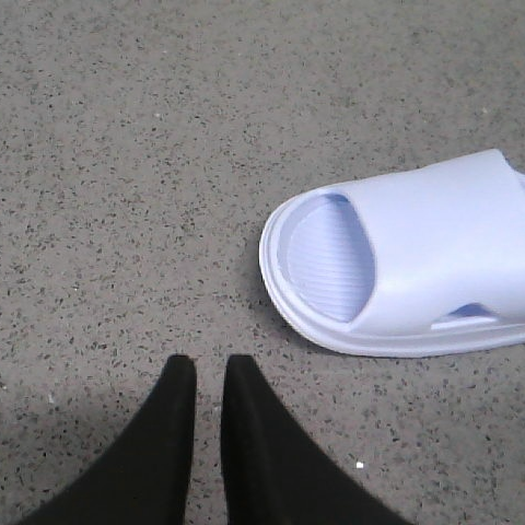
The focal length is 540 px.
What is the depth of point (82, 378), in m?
0.25
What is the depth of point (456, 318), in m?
0.25
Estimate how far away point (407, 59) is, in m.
0.39
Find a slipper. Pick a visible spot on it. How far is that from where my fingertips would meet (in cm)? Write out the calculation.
Where the fingertips would meet: pixel (211, 394), depth: about 11.6 cm
Slipper: pixel (434, 259), depth: about 24.2 cm
Ahead = object depth - fingertip depth = 24.2 - 11.6 = 12.6 cm
Right of the fingertips: about 10.0 cm
Down from the fingertips: about -2.5 cm
Straight-line distance = sqrt(ahead^2 + right^2 + down^2) = sqrt(12.6^2 + 10.0^2 + (-2.5)^2) = 16.3 cm
